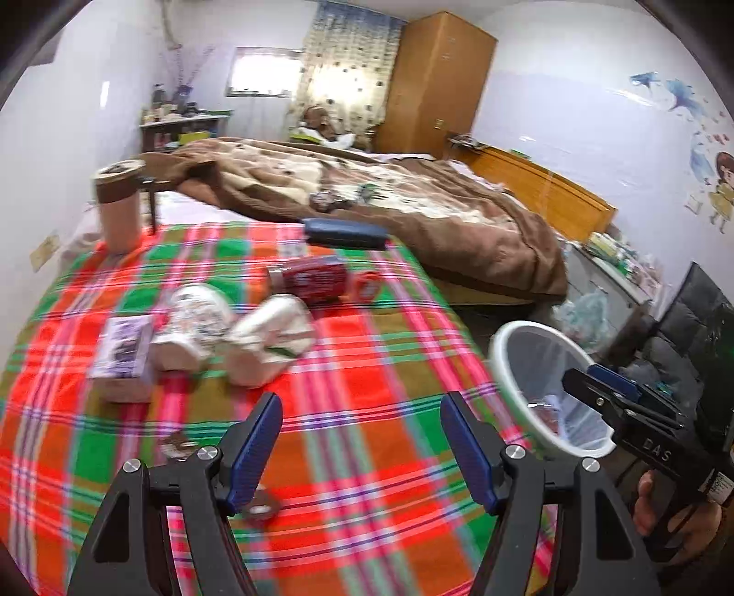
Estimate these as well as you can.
Operator: What distance is point x=227, y=212 from the camera at?
a: 1.272 m
b: 0.877 m
c: 0.605 m
d: 0.417 m
Robot: c
Operator: Estimate how far from the lens point x=169, y=275 is.
a: 0.626 m
b: 0.293 m
Robot: b
Operator: Who's farther from the camera here, point x=205, y=205 or point x=213, y=373?
a: point x=205, y=205
b: point x=213, y=373
Robot: a
Operator: How far from the camera would you say point x=276, y=347 is?
a: 0.232 m
b: 0.115 m
Robot: a
